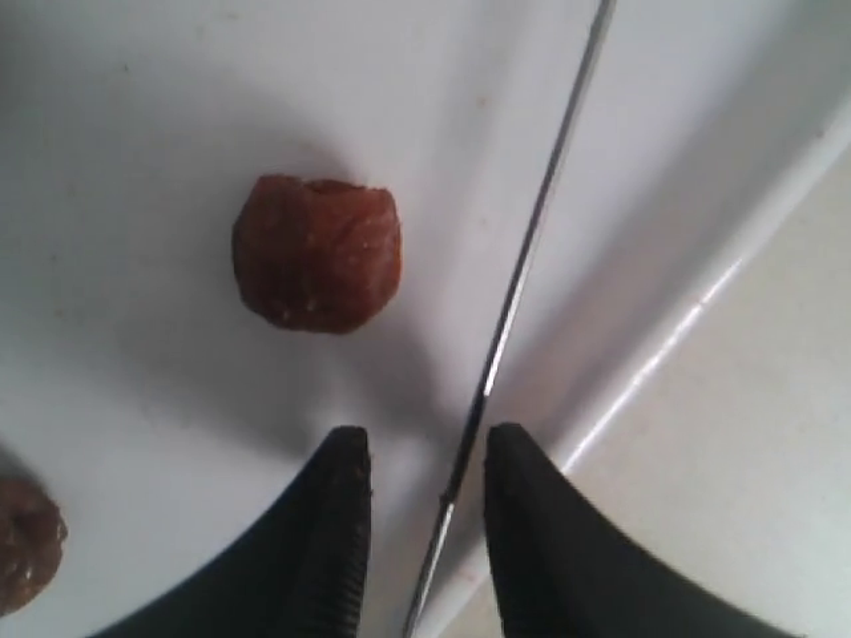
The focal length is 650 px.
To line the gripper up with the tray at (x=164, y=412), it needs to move 5cm to the left.
